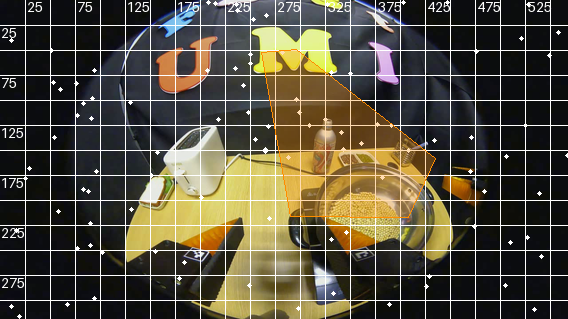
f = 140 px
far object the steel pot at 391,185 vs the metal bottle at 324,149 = the metal bottle
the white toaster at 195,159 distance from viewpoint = 283 millimeters
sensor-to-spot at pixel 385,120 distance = 606 millimeters
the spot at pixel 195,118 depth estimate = 480 millimeters
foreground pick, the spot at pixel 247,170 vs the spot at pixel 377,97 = the spot at pixel 247,170
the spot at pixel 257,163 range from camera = 467 millimeters
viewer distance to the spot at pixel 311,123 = 575 millimeters
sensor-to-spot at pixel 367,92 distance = 504 millimeters
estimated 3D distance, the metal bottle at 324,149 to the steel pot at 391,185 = 207 millimeters
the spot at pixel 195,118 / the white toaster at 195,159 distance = 326 millimeters
